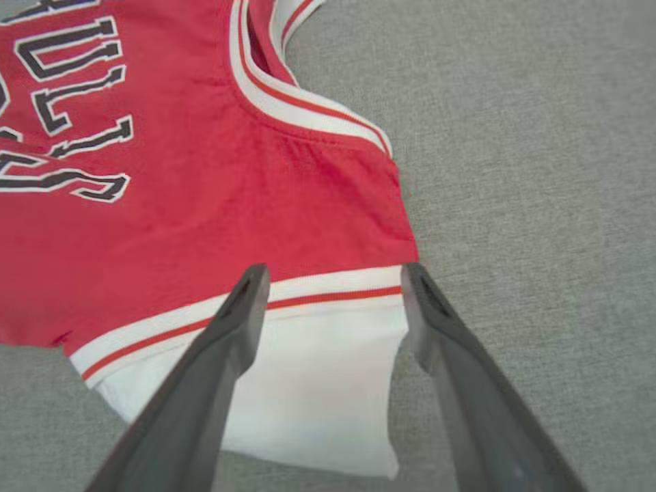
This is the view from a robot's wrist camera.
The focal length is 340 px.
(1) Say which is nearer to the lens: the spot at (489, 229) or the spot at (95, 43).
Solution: It looks like the spot at (489, 229) is nearer.
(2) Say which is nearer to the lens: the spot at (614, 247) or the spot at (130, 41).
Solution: It looks like the spot at (614, 247) is nearer.
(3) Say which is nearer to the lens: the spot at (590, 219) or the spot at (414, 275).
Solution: It looks like the spot at (414, 275) is nearer.
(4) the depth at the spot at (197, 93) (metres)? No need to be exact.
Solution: That's 0.18 m.
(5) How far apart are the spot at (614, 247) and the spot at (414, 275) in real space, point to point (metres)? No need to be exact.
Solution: The distance is about 0.11 m.
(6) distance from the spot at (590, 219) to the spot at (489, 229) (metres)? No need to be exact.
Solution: 0.05 m
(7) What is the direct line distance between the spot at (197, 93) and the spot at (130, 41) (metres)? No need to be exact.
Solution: Roughly 0.05 m in a straight line.
